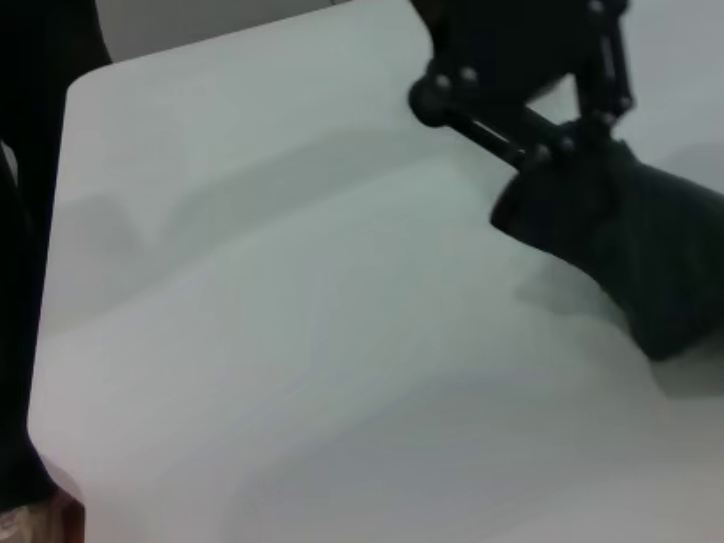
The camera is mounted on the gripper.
(1) how much farther is point <425, 52> compared to point <689, 478>
Round it.
Solution: My estimate is 32 centimeters.
(2) How far does point <169, 104> lie from the point of view of this shot? Round it.
Solution: Depth: 66 centimeters.
(3) For this image, determine the depth of point <700, 0>. Round it.
Solution: Its depth is about 63 centimeters.
(4) Does point <275, 288> lie farther from the camera than point <162, 171>?
Solution: no
(5) What is the distance between point <34, 46> and point <275, 288>, measured point to point? Round it.
Solution: I'd say 102 centimeters.
(6) Report the depth value at point <34, 46>. Round it.
Solution: I'd estimate 137 centimeters.
(7) How far is point <425, 52> located from point <700, 0>? Round it.
Solution: They're about 17 centimeters apart.
(8) Give the 3D distance separating point <169, 104> and point <162, 171>. Round it.
Solution: That's roughly 9 centimeters.
